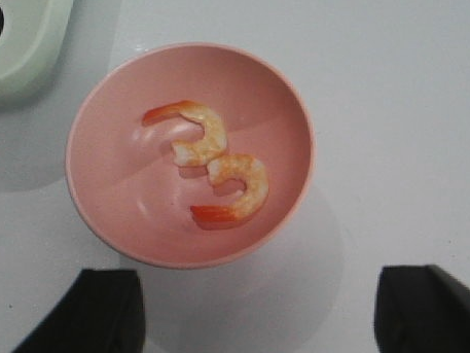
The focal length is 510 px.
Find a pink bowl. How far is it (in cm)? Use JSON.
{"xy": [132, 195], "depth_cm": 31.0}
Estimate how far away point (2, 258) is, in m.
0.31
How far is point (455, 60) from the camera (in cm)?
36.6
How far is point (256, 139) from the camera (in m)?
0.32
